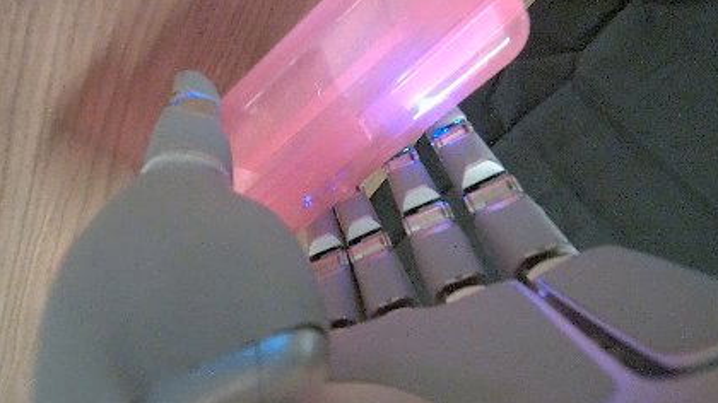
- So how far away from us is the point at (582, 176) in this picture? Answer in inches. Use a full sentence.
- The range from the camera to the point at (582, 176) is 23.3 in.
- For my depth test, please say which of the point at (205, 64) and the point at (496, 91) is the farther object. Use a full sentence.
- Measured from the camera, the farther of the point at (205, 64) and the point at (496, 91) is the point at (496, 91).
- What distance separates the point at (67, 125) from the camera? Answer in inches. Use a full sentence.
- Looking through the camera, the point at (67, 125) is about 7.3 in away.
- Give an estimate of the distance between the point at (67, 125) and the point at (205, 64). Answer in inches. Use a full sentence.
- The distance separating the point at (67, 125) and the point at (205, 64) is roughly 3.3 in.
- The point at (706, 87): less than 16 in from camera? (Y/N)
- N
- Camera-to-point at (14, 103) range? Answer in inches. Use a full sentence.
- In this image, the depth of the point at (14, 103) is roughly 6.3 in.
